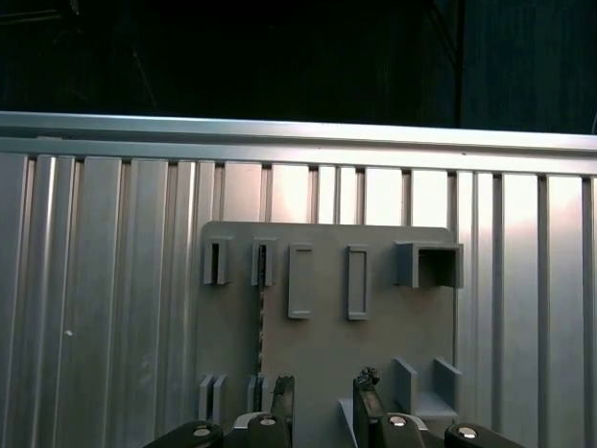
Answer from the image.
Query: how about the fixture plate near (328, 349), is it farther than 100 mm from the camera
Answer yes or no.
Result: yes
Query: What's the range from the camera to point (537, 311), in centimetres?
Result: 31.8 cm
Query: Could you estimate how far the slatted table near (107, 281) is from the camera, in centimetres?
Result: 31.1 cm
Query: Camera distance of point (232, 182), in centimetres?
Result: 32.0 cm
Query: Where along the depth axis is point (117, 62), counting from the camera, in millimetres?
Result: 1139 mm
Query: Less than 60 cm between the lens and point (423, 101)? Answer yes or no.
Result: no
